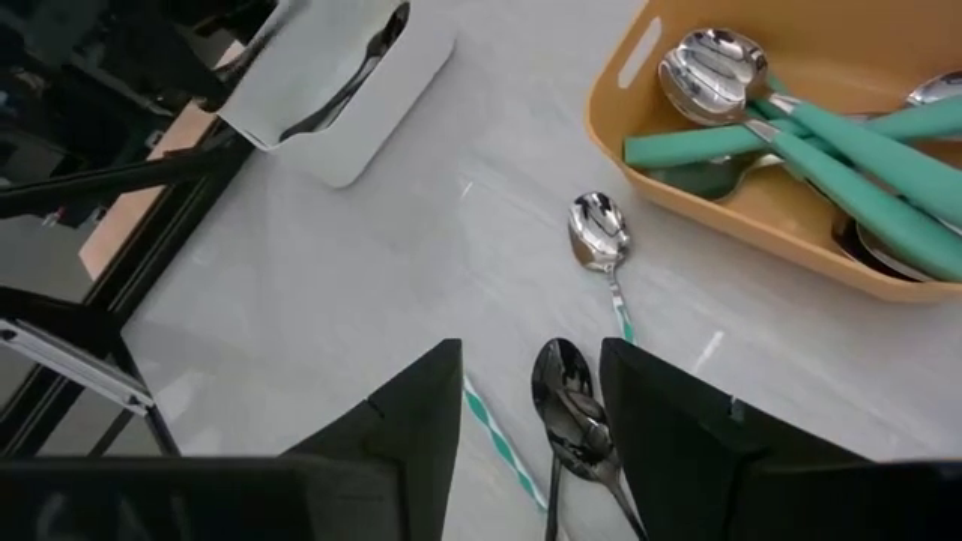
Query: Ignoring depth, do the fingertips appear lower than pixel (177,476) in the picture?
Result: no
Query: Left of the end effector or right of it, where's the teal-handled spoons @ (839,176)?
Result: right
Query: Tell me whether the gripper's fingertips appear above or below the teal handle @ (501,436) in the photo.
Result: above
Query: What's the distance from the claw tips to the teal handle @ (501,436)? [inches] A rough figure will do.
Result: 8
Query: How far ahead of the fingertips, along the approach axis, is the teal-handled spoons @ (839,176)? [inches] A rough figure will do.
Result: 6
